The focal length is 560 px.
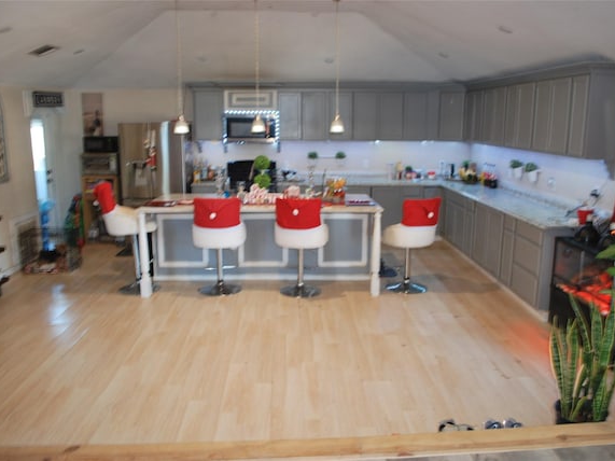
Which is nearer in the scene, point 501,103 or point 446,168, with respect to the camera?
point 501,103

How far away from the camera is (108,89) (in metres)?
9.19

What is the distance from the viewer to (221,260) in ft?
21.2

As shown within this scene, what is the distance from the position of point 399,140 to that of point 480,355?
509cm

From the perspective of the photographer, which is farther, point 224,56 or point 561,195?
point 224,56

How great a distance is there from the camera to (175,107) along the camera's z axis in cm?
931

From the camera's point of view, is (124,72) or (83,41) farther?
(124,72)

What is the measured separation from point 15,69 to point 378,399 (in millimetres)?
5665

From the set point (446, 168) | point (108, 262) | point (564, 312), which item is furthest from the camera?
point (446, 168)

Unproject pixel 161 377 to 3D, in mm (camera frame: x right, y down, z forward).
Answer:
(-1155, 1160, 4433)

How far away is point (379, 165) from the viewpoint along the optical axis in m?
9.61

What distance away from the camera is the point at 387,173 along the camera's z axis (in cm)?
957

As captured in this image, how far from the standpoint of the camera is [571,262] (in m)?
5.20

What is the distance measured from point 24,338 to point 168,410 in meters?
2.10

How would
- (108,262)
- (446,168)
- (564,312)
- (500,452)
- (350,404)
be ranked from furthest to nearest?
(446,168) > (108,262) > (564,312) > (350,404) > (500,452)

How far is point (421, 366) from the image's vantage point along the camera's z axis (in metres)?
4.61

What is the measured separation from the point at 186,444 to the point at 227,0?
5.34 metres

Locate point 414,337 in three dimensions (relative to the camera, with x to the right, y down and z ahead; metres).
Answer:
(0.99, 1.00, 5.21)

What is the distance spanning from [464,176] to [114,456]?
25.2ft

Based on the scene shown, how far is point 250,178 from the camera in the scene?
26.2ft

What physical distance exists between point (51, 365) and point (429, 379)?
308 cm

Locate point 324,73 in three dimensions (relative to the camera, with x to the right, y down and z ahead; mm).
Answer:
(270, -2450, 8755)

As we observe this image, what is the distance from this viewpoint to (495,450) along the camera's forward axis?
8.05 ft
